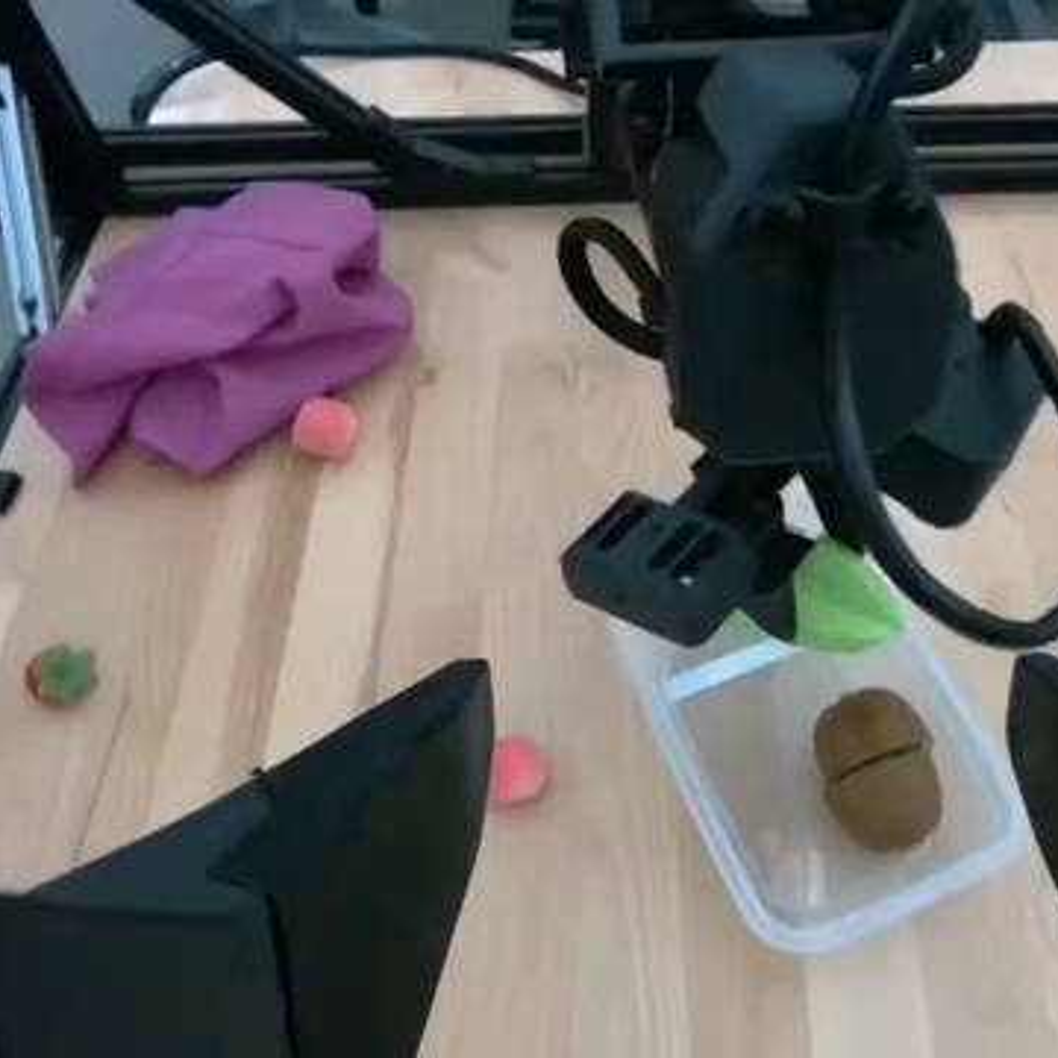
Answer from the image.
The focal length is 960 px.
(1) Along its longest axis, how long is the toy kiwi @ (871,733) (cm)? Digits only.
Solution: 6.5
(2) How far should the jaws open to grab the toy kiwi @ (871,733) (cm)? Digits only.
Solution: 4.3
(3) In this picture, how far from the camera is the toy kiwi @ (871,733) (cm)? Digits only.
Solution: 38.5
